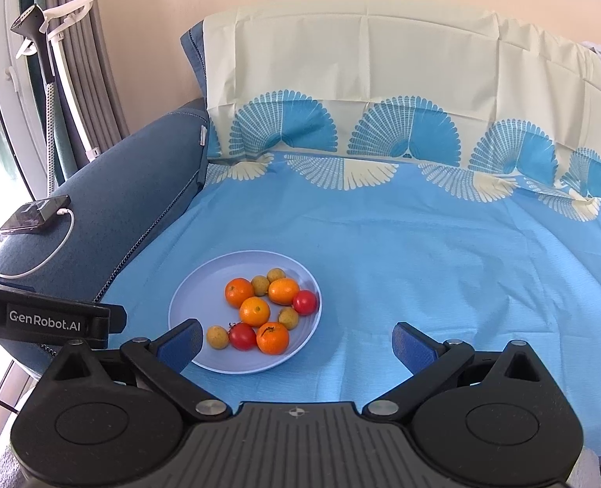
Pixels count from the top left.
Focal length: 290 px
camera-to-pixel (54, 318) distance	0.101 meters
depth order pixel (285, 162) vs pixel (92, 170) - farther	pixel (285, 162)
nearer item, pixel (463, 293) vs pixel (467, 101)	pixel (463, 293)
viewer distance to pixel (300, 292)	0.355 meters
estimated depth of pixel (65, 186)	0.383 meters
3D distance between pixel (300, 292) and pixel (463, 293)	0.228 meters
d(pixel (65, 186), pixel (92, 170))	0.061 meters
